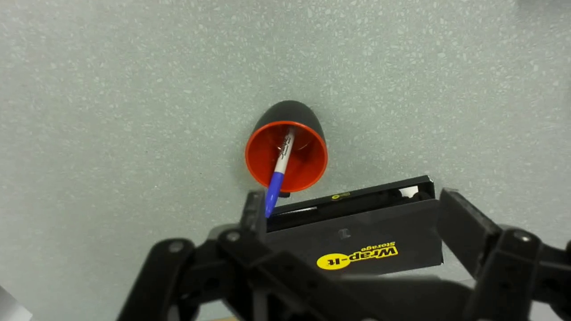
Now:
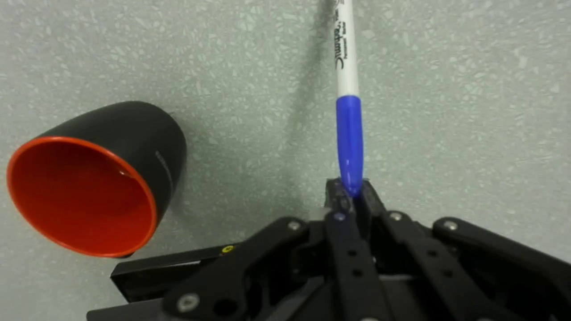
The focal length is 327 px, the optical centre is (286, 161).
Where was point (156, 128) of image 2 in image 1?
[312, 116]
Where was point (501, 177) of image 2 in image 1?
[522, 141]
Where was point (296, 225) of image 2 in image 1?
on the gripper
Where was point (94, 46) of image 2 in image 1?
[270, 67]
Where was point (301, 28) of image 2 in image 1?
[400, 53]
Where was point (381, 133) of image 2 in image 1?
[445, 115]
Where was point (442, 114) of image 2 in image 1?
[485, 102]
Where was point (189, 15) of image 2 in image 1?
[333, 48]
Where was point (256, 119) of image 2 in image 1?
[365, 109]
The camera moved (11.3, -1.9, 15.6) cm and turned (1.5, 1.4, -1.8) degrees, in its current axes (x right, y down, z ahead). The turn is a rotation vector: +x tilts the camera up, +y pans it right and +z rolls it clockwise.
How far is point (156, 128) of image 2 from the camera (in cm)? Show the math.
Match in image 1: (312, 116)
Lens distortion: small
Corrected for the turn = (312, 116) rotated by (-1.5, -1.4, 1.8) degrees = (305, 125)
Disparity in x = 305 - 156 = 149 px
Pixels from centre = 305 - 286 = 19 px
Depth = (focal length × move right - pixels from centre × move ahead) / disparity = (327 × 11.3 - 19 × 15.6) / 149 = (3695.1 - 296.4) / 149 = 3398.7 / 149 = 22.8 cm
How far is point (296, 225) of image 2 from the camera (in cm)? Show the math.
Match in image 1: it moves with the camera, so can't triangulate
Estimated depth ≈ 12.0 cm
